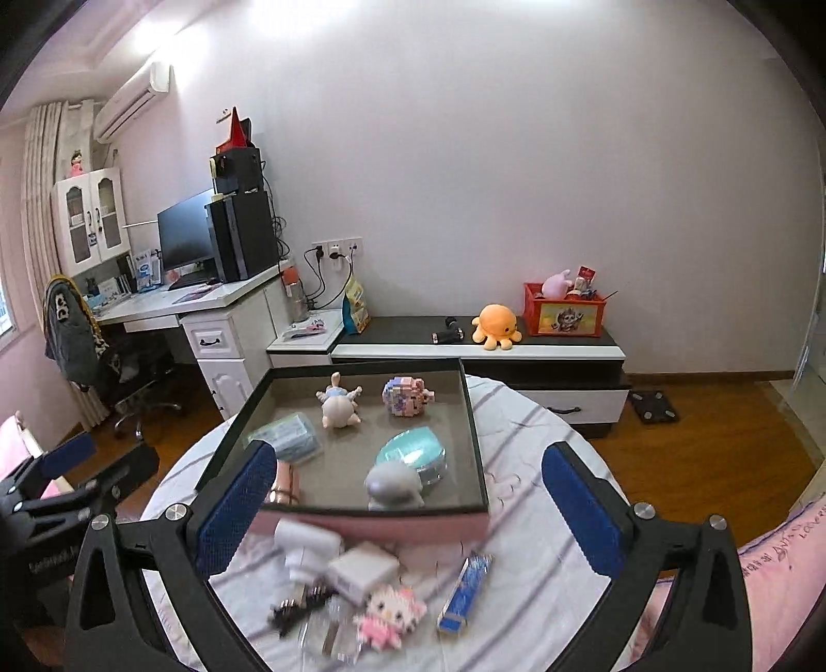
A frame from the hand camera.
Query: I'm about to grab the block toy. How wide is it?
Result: approximately 6.6 centimetres
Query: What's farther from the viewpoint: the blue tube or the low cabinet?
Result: the low cabinet
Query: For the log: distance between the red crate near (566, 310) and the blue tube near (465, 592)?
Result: approximately 119.1 centimetres
